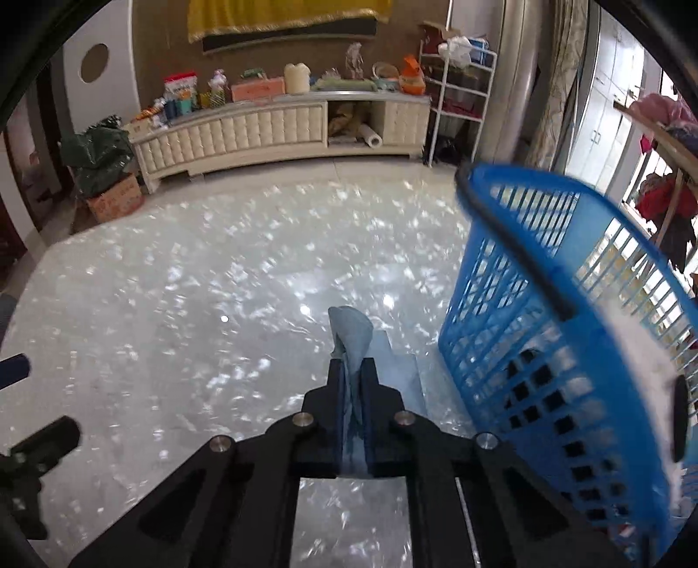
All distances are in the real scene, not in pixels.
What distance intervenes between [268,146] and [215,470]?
5.122 feet

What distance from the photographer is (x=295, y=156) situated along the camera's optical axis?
1.34 meters

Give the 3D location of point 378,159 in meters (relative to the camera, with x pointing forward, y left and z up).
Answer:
(1.436, -0.162, 0.815)

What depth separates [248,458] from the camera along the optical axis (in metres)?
0.06

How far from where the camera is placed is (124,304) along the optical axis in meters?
0.24

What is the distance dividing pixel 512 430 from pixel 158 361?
0.30 m

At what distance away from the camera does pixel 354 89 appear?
1.10 m

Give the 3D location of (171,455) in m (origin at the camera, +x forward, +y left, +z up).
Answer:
(0.153, 0.147, -0.129)

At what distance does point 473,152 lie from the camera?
1.39 m

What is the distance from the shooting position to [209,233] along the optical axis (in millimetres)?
319

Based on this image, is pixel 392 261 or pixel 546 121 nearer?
pixel 392 261

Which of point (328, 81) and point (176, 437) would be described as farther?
point (328, 81)

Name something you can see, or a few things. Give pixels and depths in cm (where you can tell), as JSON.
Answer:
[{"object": "basket", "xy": [545, 306]}, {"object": "pale blue-grey cloth", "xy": [351, 336]}, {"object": "desk", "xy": [174, 306], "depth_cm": 24.5}]

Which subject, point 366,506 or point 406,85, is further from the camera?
point 406,85

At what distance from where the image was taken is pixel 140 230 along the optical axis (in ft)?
1.08

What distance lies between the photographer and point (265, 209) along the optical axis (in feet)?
1.15

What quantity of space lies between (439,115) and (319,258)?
1.42 meters

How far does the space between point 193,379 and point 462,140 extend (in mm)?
1889
